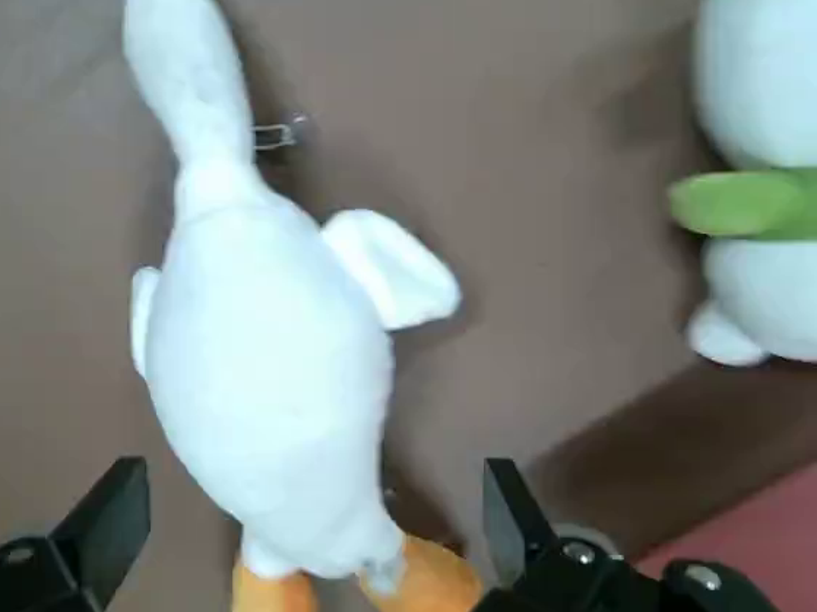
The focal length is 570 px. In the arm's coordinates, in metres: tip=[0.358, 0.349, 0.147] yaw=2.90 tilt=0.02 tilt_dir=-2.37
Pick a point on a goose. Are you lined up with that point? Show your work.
Goose: at (263, 381)
Spot straight below the gripper: (328, 388)
Offset right in the picture ≈ -0.025 m
Offset up in the picture ≈ 0.004 m
Picture right, in the arm's axes = (cos(yaw), sin(yaw)) = (cos(2.90), sin(2.90)) = (-0.971, 0.239)
Picture up, in the arm's axes = (-sin(yaw), cos(yaw)) = (-0.239, -0.971)
Move = offset right · picture right + offset up · picture up = -0.025 · (-0.971, 0.239) + 0.004 · (-0.239, -0.971) = (0.023, -0.010) m
Target = tip + move = (0.358, 0.349) + (0.023, -0.010) = (0.381, 0.339) m
Length of the move = √(0.023² + (-0.010)²) = 0.025 m
Lined up (within 0.02 m)? 0.025 ≥ 0.02, so no
